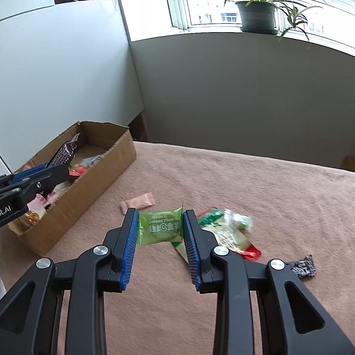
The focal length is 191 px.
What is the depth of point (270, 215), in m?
0.215
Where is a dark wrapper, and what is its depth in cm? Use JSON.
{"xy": [302, 266], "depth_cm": 14.4}
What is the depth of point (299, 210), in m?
0.205
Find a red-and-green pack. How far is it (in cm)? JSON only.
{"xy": [231, 237], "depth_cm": 20.2}
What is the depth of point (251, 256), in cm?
17.4
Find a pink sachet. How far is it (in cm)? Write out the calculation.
Position in the image: (138, 201)
Edges: (121, 209), (153, 198)
Size in the image = √((153 - 121)² + (209 - 198)²) = 34 px
True size ≈ 5.1 cm
Depth = focal length · true size / size in the image = 191 · 5.1 / 34 = 28.6 cm
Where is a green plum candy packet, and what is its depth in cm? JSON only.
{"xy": [161, 228], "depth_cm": 11.5}
